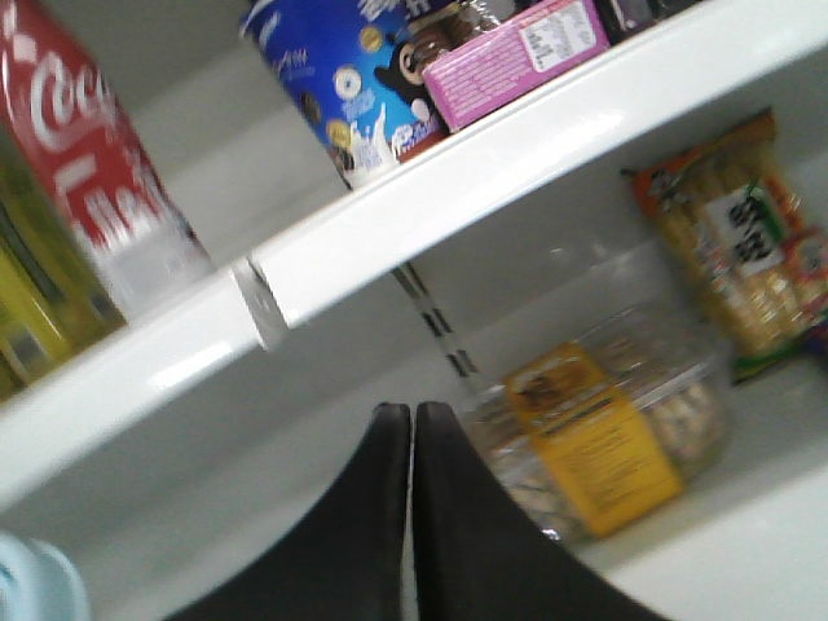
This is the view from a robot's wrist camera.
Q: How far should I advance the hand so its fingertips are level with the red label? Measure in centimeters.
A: 20.6 cm
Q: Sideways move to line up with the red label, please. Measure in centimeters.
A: left by 15.8 cm
